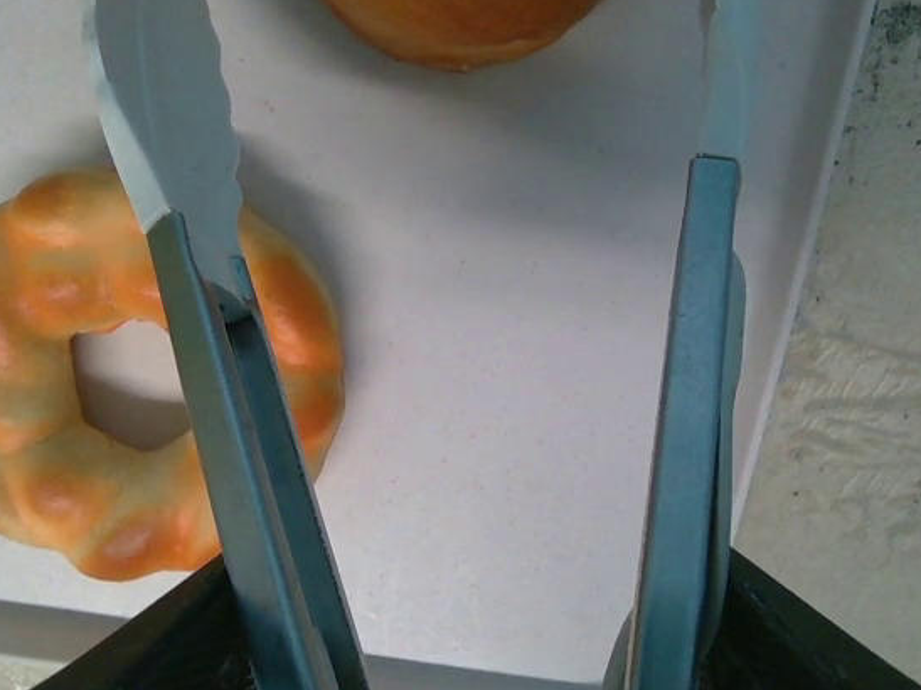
Q1. If the doughnut at <29, 408> were slid sideways to the nearer side edge of the photo, which edge would it reach, right or left?
A1. left

Q2. After turning this image a quarter turn clockwise, is the bun at <452, 2> above or below the doughnut at <29, 408>?
A2. below

